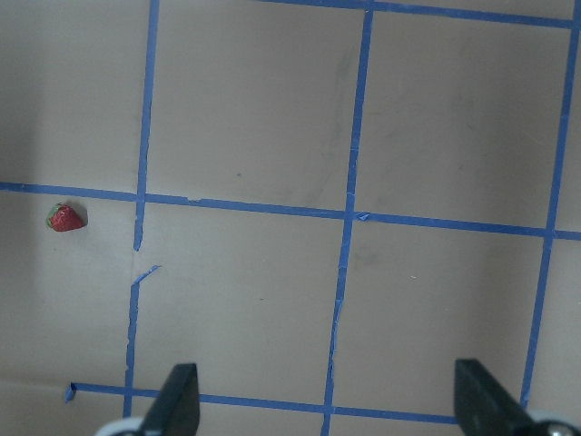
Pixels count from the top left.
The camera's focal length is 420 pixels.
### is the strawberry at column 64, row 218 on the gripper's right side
Nope.

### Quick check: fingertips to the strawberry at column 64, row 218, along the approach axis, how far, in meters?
0.307 meters.

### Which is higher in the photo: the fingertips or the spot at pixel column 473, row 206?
The spot at pixel column 473, row 206.

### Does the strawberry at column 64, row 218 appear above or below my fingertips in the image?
Above.

